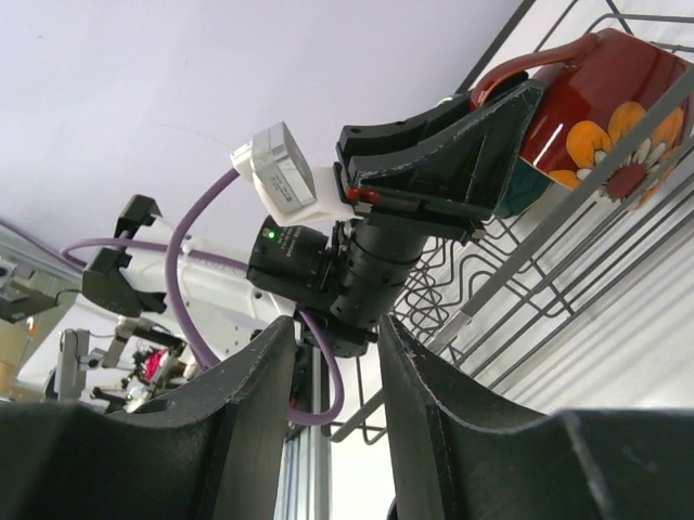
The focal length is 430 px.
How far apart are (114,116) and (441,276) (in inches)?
26.52

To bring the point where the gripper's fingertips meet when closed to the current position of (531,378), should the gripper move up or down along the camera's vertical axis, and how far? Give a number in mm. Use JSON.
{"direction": "down", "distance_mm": 69}

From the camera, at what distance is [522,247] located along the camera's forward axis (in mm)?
248

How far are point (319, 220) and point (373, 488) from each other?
0.309 m

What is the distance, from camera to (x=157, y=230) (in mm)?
405

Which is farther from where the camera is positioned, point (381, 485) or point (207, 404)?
point (381, 485)

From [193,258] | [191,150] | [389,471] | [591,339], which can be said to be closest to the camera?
[591,339]

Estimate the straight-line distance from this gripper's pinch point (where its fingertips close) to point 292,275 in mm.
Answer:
199

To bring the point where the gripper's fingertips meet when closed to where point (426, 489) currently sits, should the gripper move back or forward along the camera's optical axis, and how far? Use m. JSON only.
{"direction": "back", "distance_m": 0.081}

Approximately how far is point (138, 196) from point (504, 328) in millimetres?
367

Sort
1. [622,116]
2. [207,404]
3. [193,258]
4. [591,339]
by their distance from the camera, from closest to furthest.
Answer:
[207,404] → [622,116] → [591,339] → [193,258]

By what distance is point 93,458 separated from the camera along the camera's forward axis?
3.4 centimetres

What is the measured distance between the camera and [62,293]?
3.205 feet

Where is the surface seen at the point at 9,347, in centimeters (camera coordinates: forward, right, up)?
(283.9, -228.3, -56.6)

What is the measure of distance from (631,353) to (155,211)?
0.417 metres

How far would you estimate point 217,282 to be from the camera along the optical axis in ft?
1.283

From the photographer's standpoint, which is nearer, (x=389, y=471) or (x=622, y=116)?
(x=622, y=116)

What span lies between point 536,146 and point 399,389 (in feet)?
0.729

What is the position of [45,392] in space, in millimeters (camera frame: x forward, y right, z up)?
(847, -609, -261)

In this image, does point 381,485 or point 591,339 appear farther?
point 381,485

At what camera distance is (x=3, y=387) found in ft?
9.121

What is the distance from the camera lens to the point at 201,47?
723 mm

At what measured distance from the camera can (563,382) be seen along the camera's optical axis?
30.3 cm

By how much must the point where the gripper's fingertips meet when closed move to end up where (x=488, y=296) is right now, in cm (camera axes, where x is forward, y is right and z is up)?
(11.5, 9.2, 0.0)

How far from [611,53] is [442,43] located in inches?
22.04

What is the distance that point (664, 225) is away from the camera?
28.8 centimetres

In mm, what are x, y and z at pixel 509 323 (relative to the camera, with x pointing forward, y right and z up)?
(369, 141, -52)
